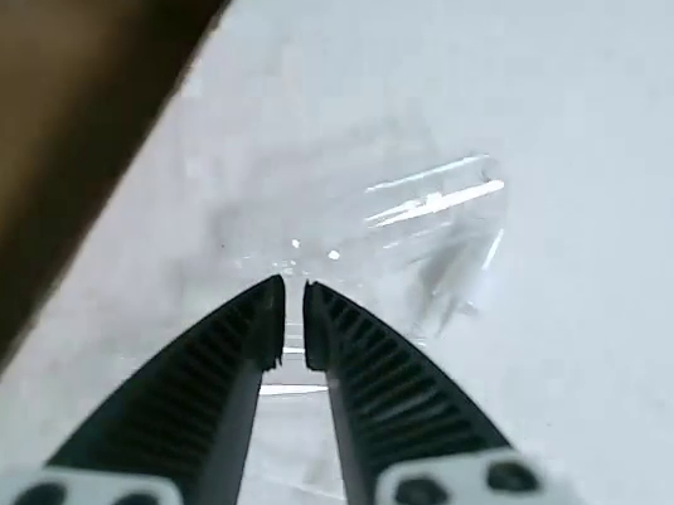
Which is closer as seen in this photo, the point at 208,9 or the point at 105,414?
the point at 105,414

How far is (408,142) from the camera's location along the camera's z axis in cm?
25.8

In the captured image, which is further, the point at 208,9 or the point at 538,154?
the point at 538,154

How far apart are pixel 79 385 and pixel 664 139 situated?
12.27 inches

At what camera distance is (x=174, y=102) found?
0.223 metres

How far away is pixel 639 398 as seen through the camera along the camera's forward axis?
292mm

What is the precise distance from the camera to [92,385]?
20.5 cm

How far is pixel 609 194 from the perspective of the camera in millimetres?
295

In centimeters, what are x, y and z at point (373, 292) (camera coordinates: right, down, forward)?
(1.6, 1.7, 24.6)

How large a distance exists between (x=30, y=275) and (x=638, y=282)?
0.922ft

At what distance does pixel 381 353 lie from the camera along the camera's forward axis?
112 millimetres

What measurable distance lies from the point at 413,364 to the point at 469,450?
0.076 ft

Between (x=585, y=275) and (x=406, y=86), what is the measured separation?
13.0cm

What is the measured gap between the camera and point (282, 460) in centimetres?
22.7

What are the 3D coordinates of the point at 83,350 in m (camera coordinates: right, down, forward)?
(-0.091, 0.035, 0.205)

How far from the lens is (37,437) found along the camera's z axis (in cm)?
19.6

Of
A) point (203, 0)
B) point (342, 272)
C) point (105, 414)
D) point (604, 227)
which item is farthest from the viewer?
point (604, 227)
